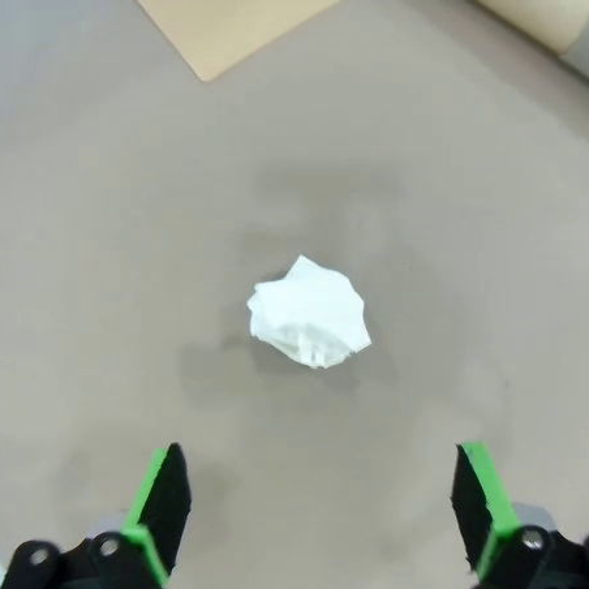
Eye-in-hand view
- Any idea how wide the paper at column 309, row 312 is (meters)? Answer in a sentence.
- The paper at column 309, row 312 is approximately 0.049 m in width.
